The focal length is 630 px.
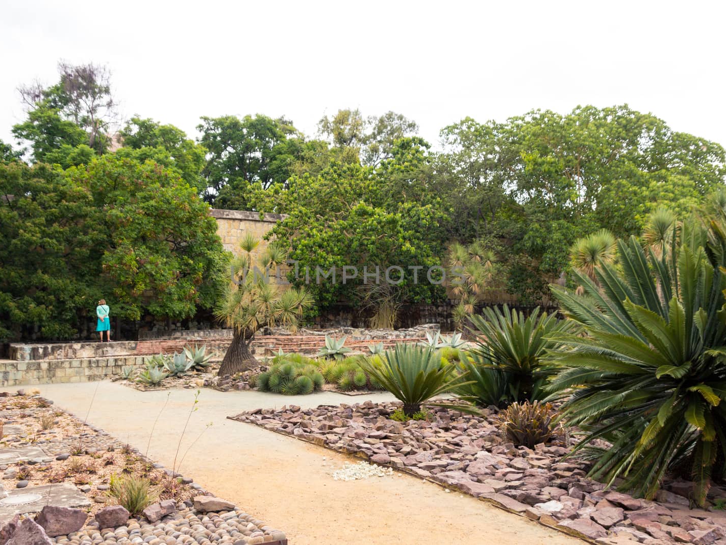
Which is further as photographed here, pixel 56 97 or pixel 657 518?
pixel 56 97

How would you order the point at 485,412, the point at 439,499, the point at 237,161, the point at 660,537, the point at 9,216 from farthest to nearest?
the point at 237,161 > the point at 9,216 > the point at 485,412 > the point at 439,499 > the point at 660,537

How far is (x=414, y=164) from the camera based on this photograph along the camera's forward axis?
23276mm

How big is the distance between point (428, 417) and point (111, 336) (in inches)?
518

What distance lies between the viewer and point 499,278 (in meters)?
22.8

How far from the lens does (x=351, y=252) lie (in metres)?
21.6

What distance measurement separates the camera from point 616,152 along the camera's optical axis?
23.3 m

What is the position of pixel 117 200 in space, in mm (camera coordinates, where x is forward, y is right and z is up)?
(17266, -6751, 1966)

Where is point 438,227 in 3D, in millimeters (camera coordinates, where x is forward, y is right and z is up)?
(23205, 2750, 1639)

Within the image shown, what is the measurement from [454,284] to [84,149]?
15.9 meters

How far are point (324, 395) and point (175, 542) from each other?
6929 millimetres

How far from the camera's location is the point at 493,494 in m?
4.40

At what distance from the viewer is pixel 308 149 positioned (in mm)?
33561

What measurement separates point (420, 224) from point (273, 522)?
18.5m

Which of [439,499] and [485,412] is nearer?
[439,499]

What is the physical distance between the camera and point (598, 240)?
57.3 feet

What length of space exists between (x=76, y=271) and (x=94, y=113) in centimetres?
1667

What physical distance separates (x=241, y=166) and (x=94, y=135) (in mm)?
8046

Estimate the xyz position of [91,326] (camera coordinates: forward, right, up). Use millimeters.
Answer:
(17973, -7795, -1549)

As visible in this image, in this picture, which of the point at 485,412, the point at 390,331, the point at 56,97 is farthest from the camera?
the point at 56,97

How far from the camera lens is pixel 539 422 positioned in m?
5.89

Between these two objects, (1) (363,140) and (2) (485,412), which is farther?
(1) (363,140)

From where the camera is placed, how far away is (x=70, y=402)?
953 cm
